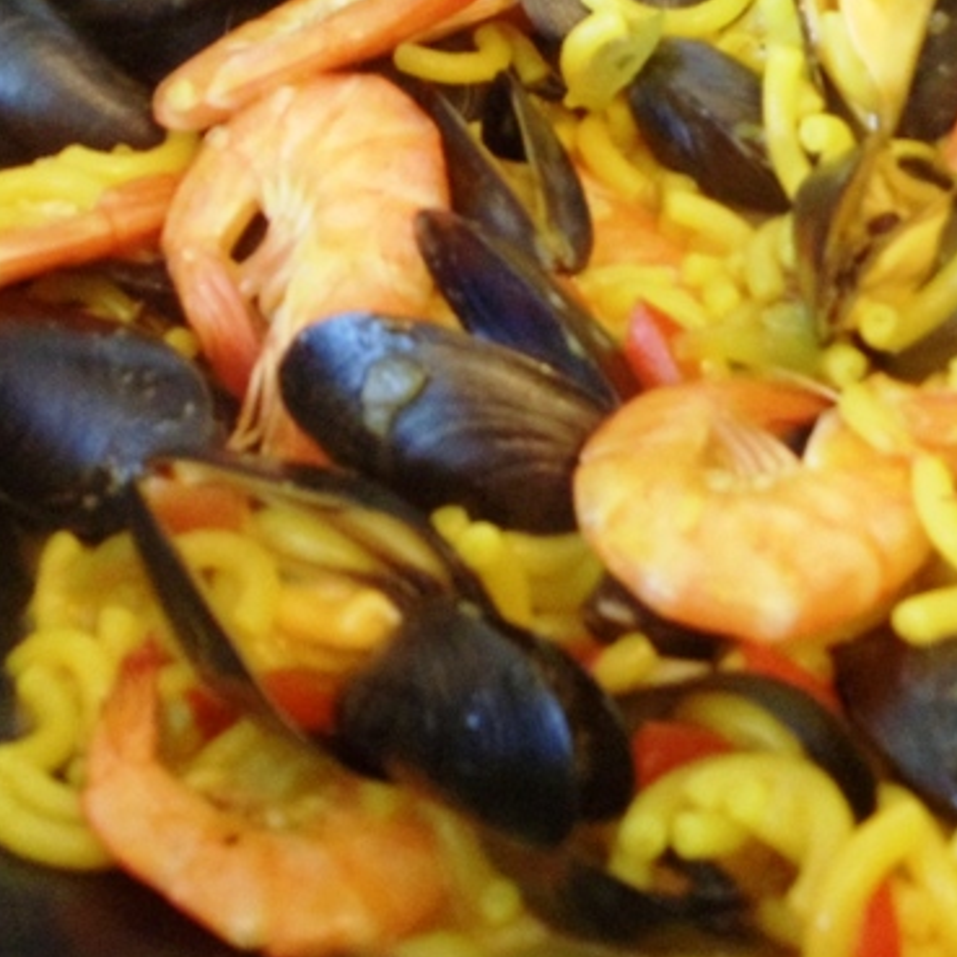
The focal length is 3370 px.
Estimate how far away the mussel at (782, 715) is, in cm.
42.0
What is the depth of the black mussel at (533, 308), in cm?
52.0
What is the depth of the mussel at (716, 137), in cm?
51.0
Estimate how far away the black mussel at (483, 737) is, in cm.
46.6
